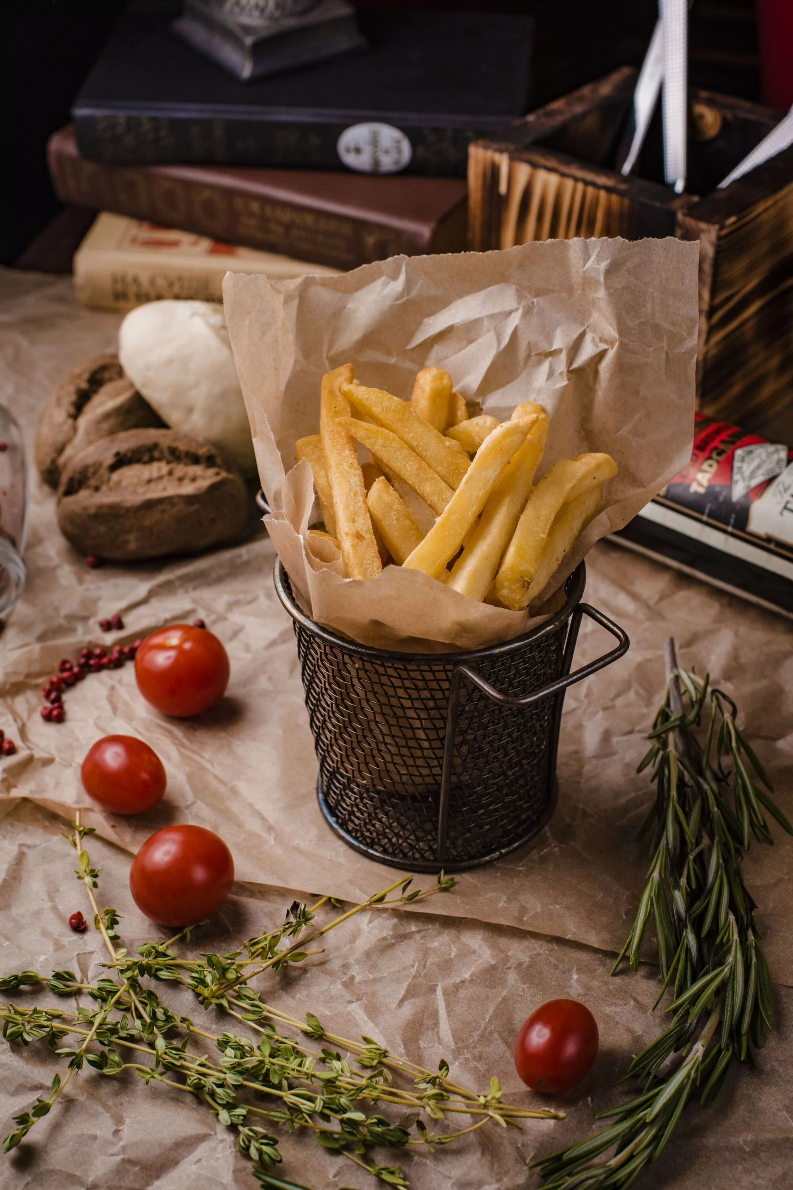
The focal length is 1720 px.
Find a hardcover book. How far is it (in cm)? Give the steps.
Position in the image: (276, 206)
Edge pixels: (51, 174), (465, 227)
Span in pixels = √((465 - 51)² + (227 - 174)²) = 417 px
Physical span ≈ 19.3 cm
Distance from the camera = focal length × physical span / span in pixels = 1720 × 19.3 / 417 = 79.6 cm
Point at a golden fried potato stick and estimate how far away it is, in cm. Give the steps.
Position in the image: (346, 481)
Edge pixels: (330, 374), (363, 576)
Span in pixels = √((363 - 330)² + (576 - 374)²) = 205 px
Physical span ≈ 5.8 cm
Distance from the camera = focal length × physical span / span in pixels = 1720 × 5.8 / 205 = 48.7 cm
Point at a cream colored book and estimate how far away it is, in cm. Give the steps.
Position in the image: (164, 263)
Edge pixels: (74, 263), (338, 270)
Span in pixels = √((338 - 74)² + (270 - 263)²) = 264 px
Physical span ≈ 12.7 cm
Distance from the camera = focal length × physical span / span in pixels = 1720 × 12.7 / 264 = 82.7 cm
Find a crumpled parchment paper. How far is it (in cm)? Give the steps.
Position in the image: (495, 364)
Edge pixels: (259, 471), (694, 307)
Span in pixels = √((694 - 259)² + (471 - 307)²) = 465 px
Physical span ≈ 14.1 cm
Distance from the camera = focal length × physical span / span in pixels = 1720 × 14.1 / 465 = 52.2 cm
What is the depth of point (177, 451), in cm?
67.0
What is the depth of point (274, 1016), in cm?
48.7
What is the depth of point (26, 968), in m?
0.50
